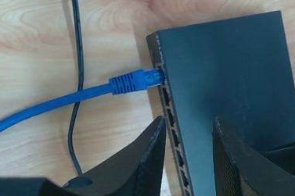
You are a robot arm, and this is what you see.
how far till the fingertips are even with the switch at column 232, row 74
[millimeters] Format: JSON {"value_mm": 61}
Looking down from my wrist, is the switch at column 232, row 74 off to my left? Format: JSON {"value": false}
